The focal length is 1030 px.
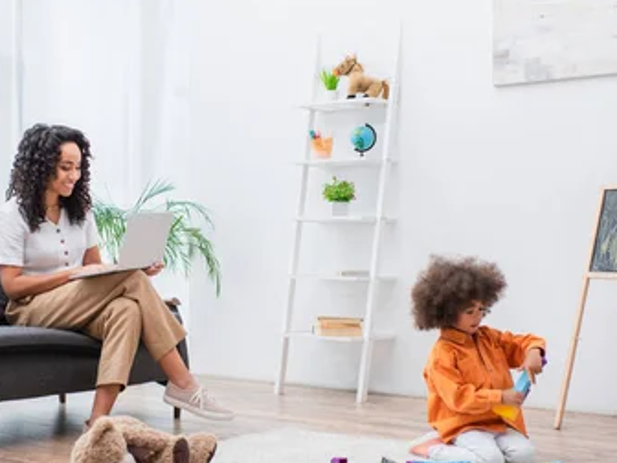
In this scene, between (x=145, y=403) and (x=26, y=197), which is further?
(x=145, y=403)

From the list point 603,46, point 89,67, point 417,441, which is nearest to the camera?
point 417,441

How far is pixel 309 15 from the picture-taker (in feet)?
16.9

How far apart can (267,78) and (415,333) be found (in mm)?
1526

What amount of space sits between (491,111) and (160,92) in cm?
188

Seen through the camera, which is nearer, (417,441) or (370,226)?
(417,441)

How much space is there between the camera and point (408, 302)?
15.6 feet

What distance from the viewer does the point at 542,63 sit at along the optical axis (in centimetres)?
444

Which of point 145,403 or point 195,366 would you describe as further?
point 195,366

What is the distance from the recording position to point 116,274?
3406 millimetres

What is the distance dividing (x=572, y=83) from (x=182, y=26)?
86.7 inches

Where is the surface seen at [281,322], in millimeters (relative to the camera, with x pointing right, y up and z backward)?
(-133, -453, -5136)

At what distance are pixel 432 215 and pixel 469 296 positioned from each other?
1.81m

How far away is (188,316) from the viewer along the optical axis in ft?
18.1

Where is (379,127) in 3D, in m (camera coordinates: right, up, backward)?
(0.33, 0.49, -4.91)

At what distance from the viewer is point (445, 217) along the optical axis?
15.4 ft

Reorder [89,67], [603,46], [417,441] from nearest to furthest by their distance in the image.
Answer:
1. [417,441]
2. [603,46]
3. [89,67]

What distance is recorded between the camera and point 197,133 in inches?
217

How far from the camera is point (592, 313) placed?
4.31m

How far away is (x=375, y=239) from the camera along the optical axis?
4674mm

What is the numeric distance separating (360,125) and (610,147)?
116 centimetres

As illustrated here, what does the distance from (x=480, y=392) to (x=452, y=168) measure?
1.94 m

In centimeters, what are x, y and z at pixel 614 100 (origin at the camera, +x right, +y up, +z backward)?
(124, 53, -430)
